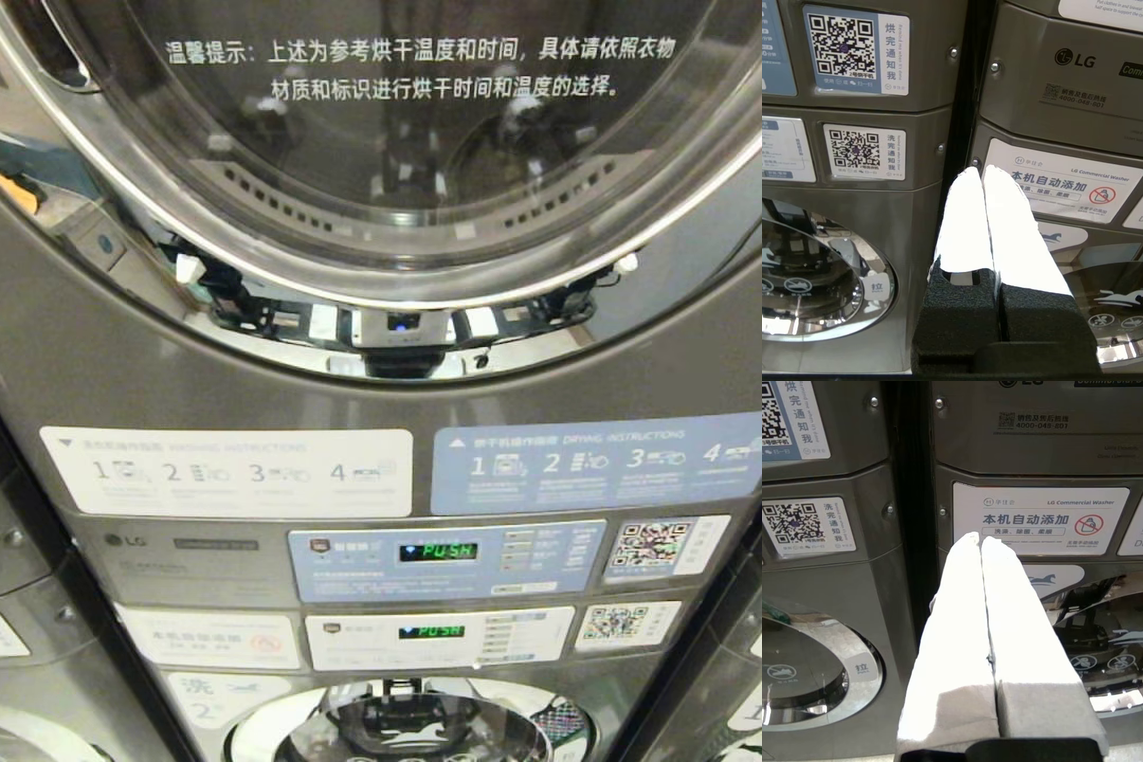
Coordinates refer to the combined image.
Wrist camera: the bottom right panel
Identify whichever of the surface at (1044, 527) and the surface at (1026, 447) lies farther from the camera.
Answer:
the surface at (1044, 527)
What's the extra depth of the surface at (827, 613) beyond the surface at (1049, 472) in millimeters?
Answer:
about 191 mm
Camera-to-surface at (791, 461) range in millimeters?
Answer:
about 386 mm
I want to know how far the surface at (1072, 435) is from the camera. (in millimeters)
Answer:
about 371 mm
How far does the camera sit from the surface at (1085, 416) in millimeters?
Answer:
about 357 mm
